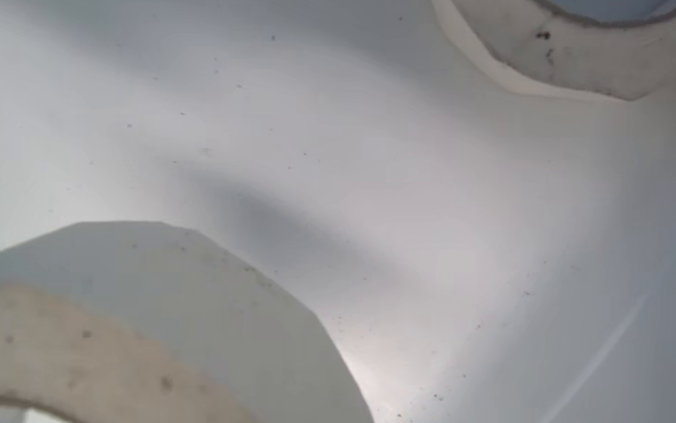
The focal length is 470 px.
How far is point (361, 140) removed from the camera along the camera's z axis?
0.196 metres

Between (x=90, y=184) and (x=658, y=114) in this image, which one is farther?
(x=90, y=184)

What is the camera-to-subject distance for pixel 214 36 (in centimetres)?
19.6

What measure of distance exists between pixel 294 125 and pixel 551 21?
0.307 feet

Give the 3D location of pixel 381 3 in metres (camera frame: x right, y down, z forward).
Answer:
(0.015, -0.071, 0.190)

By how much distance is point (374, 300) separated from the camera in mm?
204

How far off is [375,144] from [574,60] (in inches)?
2.84

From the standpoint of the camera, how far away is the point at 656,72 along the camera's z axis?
0.151m

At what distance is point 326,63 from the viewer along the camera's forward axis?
19.4 cm

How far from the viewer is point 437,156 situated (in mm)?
195

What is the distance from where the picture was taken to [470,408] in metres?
0.207

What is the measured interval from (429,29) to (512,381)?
0.136 m

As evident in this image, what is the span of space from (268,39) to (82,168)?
0.099m

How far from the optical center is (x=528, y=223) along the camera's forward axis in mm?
195

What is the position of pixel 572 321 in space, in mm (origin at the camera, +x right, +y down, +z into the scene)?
(94, 43, 198)

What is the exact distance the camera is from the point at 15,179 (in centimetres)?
21.0

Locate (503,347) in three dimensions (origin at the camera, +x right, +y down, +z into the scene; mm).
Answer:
(69, 54, 202)

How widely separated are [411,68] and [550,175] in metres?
0.065

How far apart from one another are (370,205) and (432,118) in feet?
0.127

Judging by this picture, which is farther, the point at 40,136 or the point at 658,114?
the point at 40,136
